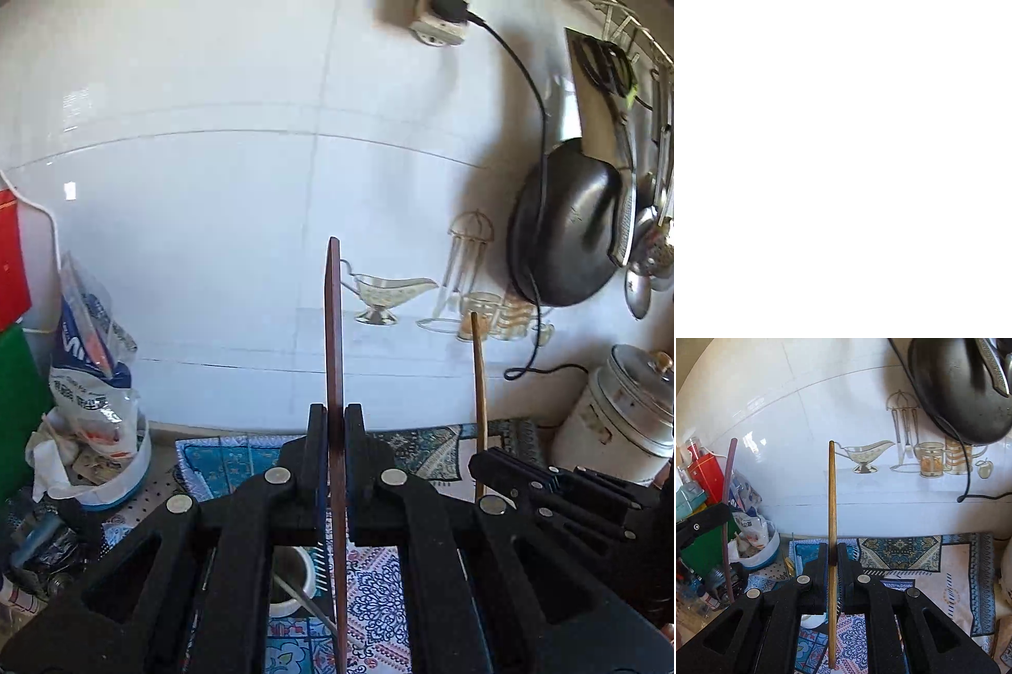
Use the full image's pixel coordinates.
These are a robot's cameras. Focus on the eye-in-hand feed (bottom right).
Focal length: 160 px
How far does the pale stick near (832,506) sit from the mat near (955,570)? ~416 millimetres
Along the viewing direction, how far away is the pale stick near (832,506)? Around 134 millimetres.
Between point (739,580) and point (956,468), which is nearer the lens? Pretty sure it's point (956,468).
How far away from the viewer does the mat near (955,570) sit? It's 332 millimetres away.
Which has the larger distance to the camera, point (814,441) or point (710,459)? point (710,459)
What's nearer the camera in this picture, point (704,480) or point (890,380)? Closer: point (890,380)
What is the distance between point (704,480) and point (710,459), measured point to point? I get 81 millimetres.
